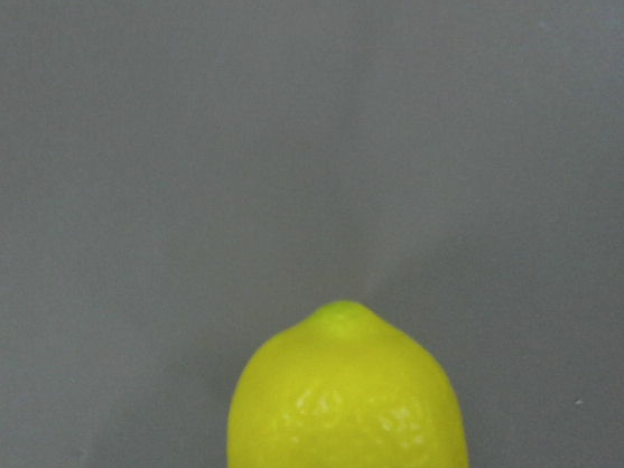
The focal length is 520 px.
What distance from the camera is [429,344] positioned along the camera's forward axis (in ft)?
0.654

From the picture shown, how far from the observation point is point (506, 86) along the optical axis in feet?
0.636

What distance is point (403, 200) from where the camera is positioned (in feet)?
0.642

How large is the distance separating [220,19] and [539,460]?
208mm

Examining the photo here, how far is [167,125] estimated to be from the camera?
19.1cm

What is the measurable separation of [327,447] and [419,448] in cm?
2.3

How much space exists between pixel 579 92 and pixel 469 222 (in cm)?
6.4

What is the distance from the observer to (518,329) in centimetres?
20.0

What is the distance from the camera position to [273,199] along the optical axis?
0.194 metres

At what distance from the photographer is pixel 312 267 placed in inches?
7.72

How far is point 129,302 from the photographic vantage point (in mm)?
195

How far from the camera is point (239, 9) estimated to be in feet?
0.621

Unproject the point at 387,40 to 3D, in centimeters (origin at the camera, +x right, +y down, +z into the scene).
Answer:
(2.8, -7.1, 19.1)

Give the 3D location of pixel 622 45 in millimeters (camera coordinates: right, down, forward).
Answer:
(116, -71, 194)

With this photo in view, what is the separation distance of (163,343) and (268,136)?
8.7cm

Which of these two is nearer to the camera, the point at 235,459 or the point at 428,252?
the point at 235,459

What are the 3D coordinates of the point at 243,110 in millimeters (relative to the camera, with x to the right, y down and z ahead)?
(-25, -46, 192)

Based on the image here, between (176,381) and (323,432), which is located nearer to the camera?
(323,432)

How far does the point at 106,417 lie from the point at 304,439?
10.3 centimetres

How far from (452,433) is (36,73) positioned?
0.184 metres

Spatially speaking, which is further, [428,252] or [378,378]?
[428,252]
